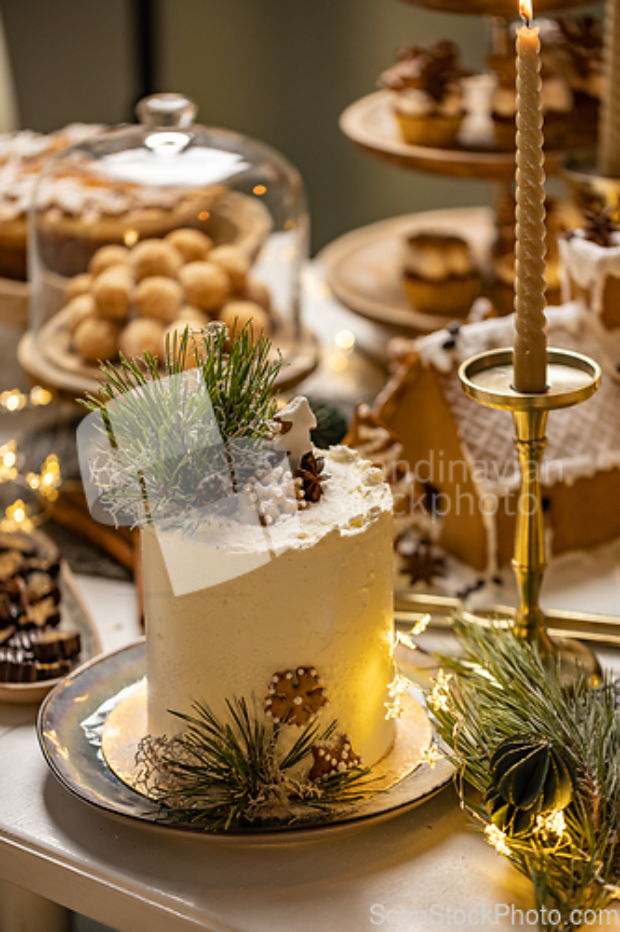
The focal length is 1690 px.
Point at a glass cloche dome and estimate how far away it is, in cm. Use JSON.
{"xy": [159, 243], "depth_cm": 149.3}
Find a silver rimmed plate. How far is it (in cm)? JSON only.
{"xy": [116, 796], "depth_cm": 98.5}
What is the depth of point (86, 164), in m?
1.524
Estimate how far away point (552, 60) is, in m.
1.639
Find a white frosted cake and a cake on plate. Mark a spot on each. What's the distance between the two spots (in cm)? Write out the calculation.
White frosted cake: pixel (280, 616), depth: about 95.4 cm
Cake on plate: pixel (250, 561), depth: about 93.6 cm
Offset in the image plane: about 3.5 cm
Depth offset = 95.4 - 93.6 = 1.8 cm
Total distance = sqrt(offset in the image plane^2 + depth offset^2) = sqrt(3.5^2 + 1.8^2) = 3.9 cm
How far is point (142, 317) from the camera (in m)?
1.448
